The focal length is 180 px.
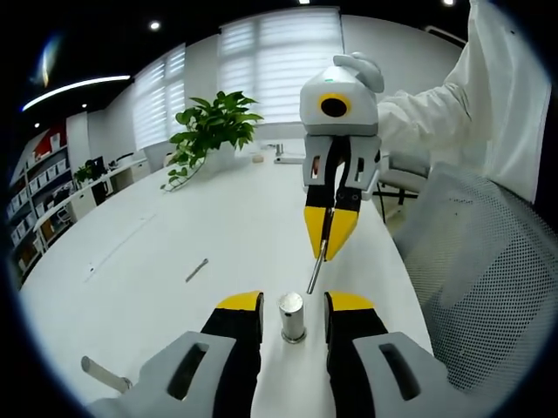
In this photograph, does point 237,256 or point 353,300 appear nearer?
point 353,300

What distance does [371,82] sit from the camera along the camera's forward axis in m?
0.123

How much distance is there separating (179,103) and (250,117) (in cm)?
263.5

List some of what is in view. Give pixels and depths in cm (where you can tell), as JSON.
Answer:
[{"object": "mesh chair", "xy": [488, 286]}, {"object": "pin", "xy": [291, 317], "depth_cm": 12.6}]

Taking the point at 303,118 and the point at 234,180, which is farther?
the point at 234,180

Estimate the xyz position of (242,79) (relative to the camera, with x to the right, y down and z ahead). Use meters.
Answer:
(-0.649, -1.779, 1.948)

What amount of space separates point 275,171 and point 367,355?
0.685m

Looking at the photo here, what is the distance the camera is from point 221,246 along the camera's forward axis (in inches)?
11.62

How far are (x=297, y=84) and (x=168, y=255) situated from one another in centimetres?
235.7

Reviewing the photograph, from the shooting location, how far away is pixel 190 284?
218mm

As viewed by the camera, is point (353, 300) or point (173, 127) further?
point (173, 127)

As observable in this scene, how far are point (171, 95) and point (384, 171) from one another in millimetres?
3361

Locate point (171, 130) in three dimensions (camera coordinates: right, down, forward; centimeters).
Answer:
(-202.3, -139.1, 241.4)

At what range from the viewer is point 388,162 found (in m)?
1.819

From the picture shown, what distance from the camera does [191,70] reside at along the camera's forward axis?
1920 millimetres

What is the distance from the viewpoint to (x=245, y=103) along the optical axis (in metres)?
0.665

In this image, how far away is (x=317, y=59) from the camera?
5.608 feet

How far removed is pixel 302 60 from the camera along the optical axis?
1741 millimetres
